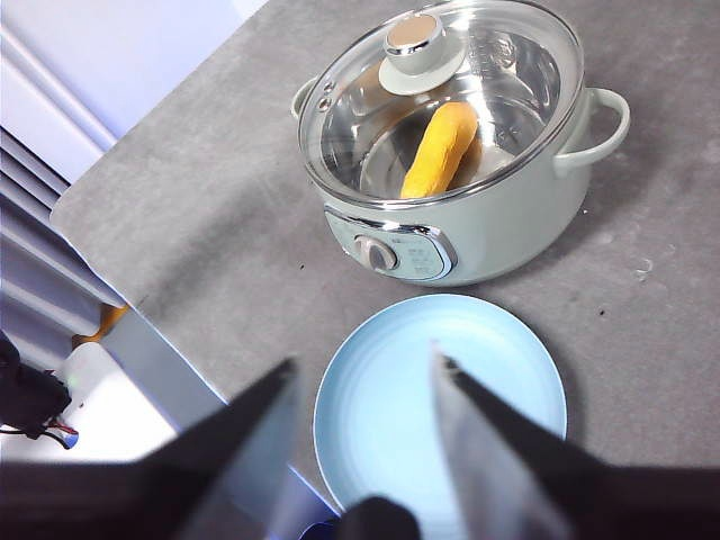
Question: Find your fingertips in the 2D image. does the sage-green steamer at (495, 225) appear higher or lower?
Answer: higher

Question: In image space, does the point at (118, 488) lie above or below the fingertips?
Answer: below

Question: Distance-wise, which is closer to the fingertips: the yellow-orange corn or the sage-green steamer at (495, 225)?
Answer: the sage-green steamer

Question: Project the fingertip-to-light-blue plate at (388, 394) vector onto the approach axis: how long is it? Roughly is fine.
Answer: approx. 10 inches

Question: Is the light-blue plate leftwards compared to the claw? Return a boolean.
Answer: false

